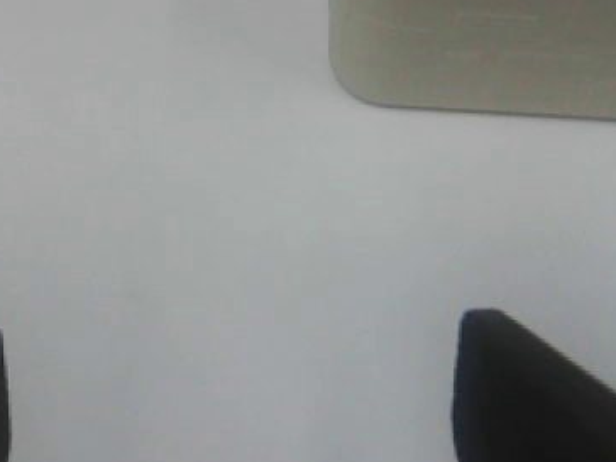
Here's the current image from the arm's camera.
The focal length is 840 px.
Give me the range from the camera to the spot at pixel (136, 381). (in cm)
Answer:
about 36.5 centimetres
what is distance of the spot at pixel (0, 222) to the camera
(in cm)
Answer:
about 39.7 centimetres
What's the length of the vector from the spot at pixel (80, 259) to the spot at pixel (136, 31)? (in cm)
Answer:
about 14.6 centimetres
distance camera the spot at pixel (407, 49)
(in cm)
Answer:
about 40.5 centimetres
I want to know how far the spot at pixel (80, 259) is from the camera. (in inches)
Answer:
about 15.4 inches
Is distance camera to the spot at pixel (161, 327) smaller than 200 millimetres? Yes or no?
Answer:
no
